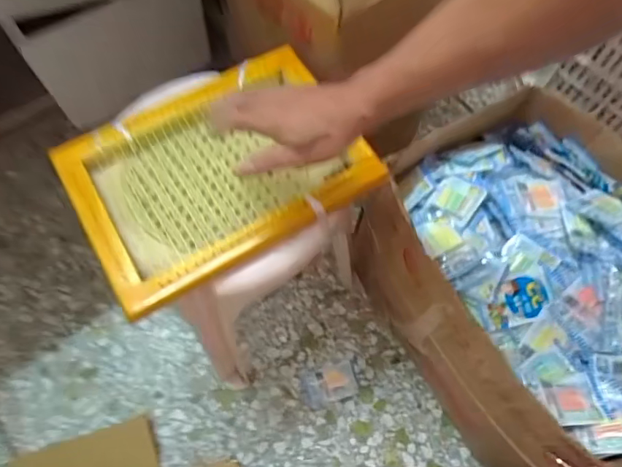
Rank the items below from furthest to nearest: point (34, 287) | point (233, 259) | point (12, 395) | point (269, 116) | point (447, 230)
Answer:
point (34, 287) → point (12, 395) → point (447, 230) → point (233, 259) → point (269, 116)

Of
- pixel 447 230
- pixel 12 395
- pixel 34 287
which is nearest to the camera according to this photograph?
pixel 447 230

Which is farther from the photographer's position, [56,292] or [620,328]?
[56,292]

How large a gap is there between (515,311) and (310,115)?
1.291ft

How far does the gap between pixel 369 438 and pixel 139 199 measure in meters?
0.632

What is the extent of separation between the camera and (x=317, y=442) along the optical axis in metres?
0.897

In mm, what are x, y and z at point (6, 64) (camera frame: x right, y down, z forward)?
(-730, -405, 1124)

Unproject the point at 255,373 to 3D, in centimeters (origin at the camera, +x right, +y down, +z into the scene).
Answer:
(-11.2, 28.1, 94.0)

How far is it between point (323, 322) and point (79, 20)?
0.834 m

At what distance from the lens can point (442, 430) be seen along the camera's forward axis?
3.022ft

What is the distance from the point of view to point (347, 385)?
36.82 inches

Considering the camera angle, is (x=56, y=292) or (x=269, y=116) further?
(x=56, y=292)

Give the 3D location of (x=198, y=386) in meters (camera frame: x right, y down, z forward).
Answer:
(-0.222, 0.303, 0.928)

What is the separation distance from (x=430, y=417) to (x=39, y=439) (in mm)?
743

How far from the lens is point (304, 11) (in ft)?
2.242

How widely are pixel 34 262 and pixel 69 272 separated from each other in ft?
0.257

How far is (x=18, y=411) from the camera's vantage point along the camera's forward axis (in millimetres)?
896

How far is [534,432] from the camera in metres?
0.571

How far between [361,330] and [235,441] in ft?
1.073

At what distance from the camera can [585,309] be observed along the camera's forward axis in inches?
24.02

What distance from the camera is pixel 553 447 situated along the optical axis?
1.849 feet

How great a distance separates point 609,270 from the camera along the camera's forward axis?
63.0 cm

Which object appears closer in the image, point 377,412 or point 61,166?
point 61,166
